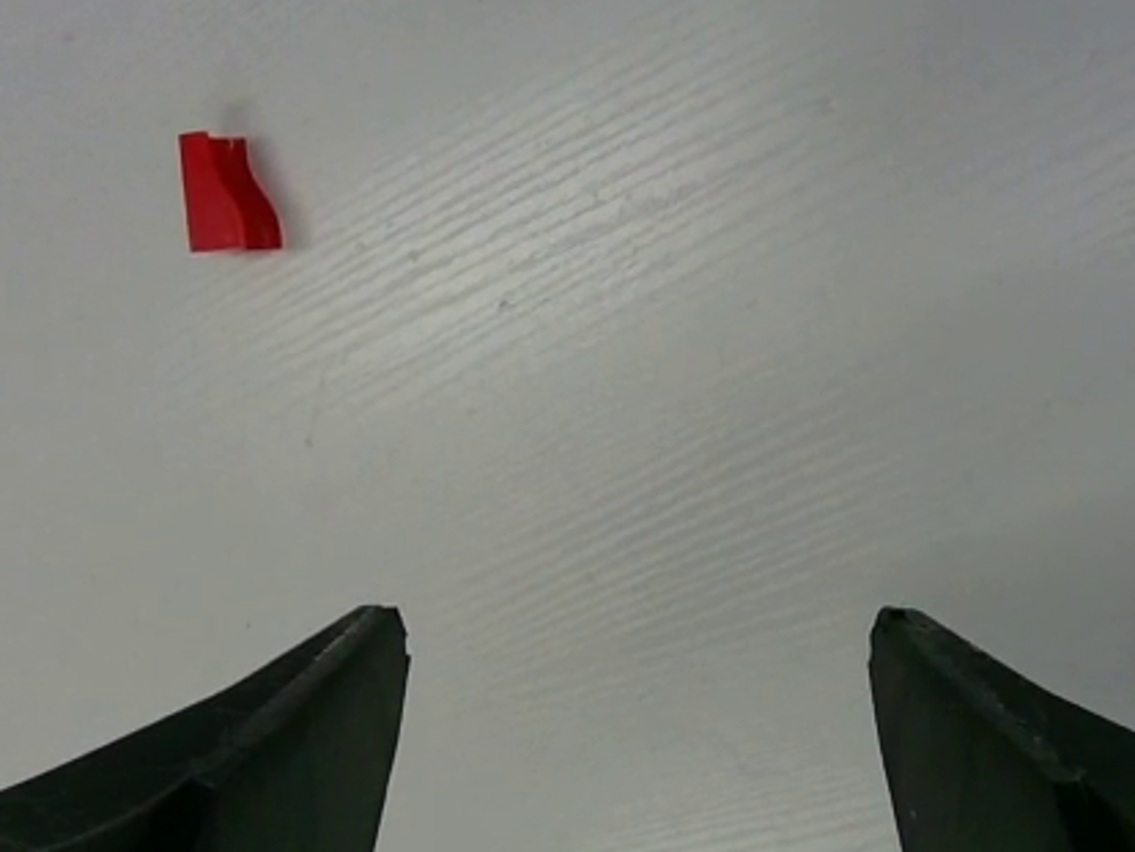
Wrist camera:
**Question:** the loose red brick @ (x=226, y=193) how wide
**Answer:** It measures about 2.1 centimetres.

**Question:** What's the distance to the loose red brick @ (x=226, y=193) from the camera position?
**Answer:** I'd say 28.7 centimetres.

